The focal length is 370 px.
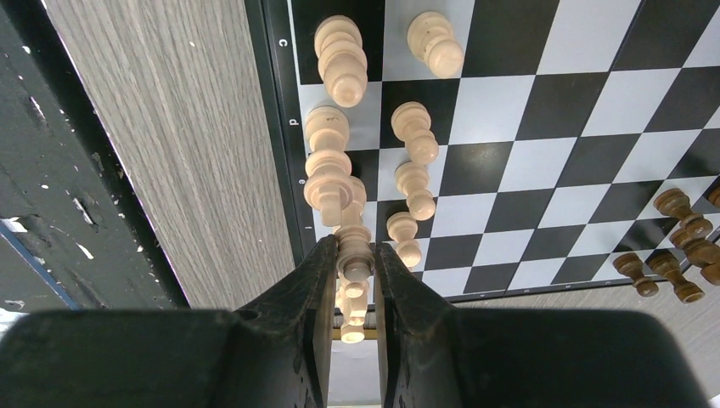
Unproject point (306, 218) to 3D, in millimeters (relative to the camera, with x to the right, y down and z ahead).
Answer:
(-29, 7, 189)

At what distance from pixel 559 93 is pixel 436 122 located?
0.054 m

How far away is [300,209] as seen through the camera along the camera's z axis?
18.5 cm

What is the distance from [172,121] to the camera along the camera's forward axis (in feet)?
0.533

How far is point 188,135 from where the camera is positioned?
0.168 meters

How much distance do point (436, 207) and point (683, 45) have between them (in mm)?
121

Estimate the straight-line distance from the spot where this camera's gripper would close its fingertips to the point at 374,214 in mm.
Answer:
46

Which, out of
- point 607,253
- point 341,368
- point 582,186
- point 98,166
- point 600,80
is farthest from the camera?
point 341,368

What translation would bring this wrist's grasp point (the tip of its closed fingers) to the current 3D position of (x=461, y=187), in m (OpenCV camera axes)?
(0.053, -0.026, 0.037)

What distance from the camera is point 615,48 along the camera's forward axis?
0.474 feet

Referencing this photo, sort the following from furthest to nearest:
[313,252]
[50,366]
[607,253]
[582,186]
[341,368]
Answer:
[341,368], [607,253], [582,186], [313,252], [50,366]

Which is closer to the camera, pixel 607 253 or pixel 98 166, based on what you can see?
pixel 98 166

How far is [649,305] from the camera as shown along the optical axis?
338 millimetres

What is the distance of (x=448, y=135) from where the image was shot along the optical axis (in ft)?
0.537

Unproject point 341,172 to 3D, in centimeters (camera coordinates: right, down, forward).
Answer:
(-0.7, -1.1, 12.0)

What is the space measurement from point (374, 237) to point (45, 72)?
161 millimetres

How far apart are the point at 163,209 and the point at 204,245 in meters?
0.033

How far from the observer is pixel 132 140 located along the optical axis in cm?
16.7

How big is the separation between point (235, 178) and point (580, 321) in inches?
6.98

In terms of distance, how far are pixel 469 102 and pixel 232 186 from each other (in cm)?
12.3

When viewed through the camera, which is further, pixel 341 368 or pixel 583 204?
pixel 341 368

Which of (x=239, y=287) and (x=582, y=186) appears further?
(x=239, y=287)

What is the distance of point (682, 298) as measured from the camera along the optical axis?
0.768 ft

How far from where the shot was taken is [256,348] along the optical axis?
0.042 m

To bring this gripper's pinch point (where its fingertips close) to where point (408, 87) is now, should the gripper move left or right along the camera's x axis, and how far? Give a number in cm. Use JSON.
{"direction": "right", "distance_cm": 2.2}

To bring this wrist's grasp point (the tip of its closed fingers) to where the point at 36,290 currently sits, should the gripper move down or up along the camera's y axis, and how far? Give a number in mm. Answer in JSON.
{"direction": "down", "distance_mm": 35}

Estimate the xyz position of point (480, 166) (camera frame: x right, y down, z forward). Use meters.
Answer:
(0.058, -0.019, 0.178)
